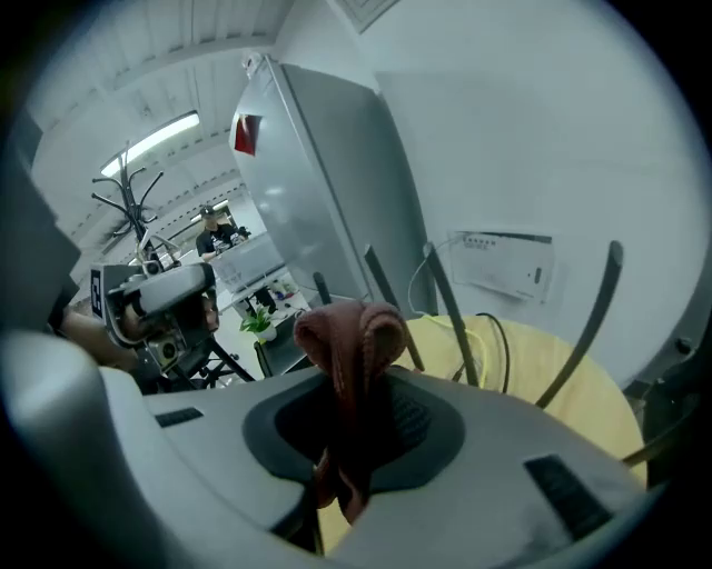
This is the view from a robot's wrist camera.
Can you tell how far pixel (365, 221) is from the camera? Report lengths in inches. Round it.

21

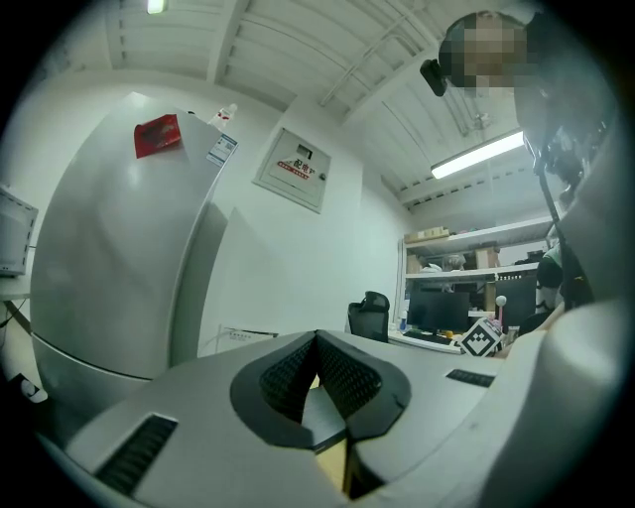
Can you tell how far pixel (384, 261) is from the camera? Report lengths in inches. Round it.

69

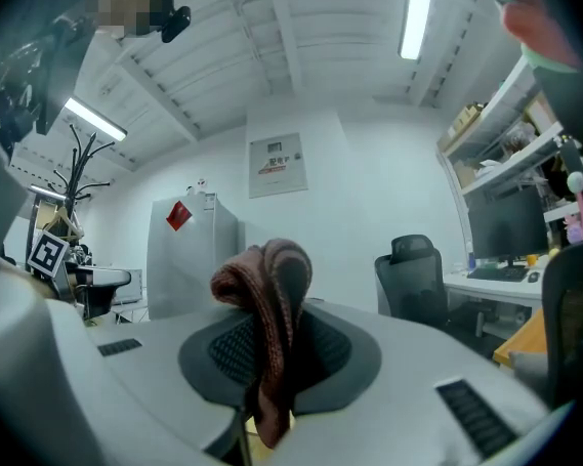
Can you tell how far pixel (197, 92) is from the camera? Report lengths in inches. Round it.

46

